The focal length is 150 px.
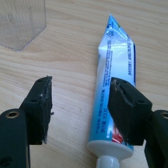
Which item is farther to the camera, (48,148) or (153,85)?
(153,85)

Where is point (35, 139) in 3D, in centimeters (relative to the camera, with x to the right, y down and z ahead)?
(-2.4, 2.8, 7.5)

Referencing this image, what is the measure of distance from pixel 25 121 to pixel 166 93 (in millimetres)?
184

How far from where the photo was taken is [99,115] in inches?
5.29

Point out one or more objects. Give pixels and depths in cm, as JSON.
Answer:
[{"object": "tube", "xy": [114, 59], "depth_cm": 17.7}]

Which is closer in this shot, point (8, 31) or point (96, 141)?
point (96, 141)

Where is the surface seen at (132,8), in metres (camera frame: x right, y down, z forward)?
(0.100, -0.157, 0.325)

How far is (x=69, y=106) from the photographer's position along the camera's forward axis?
0.17 meters

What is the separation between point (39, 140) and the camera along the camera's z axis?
7.5 cm

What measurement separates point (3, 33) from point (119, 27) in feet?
0.52

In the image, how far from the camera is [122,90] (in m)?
0.09

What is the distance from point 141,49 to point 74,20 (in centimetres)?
12.9

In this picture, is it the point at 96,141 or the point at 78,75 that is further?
the point at 78,75

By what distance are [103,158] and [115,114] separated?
0.05 meters

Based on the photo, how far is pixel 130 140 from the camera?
7.9 centimetres

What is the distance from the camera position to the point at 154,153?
6.9 centimetres

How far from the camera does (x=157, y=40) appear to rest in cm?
26.2

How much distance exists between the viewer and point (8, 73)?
19.4 cm
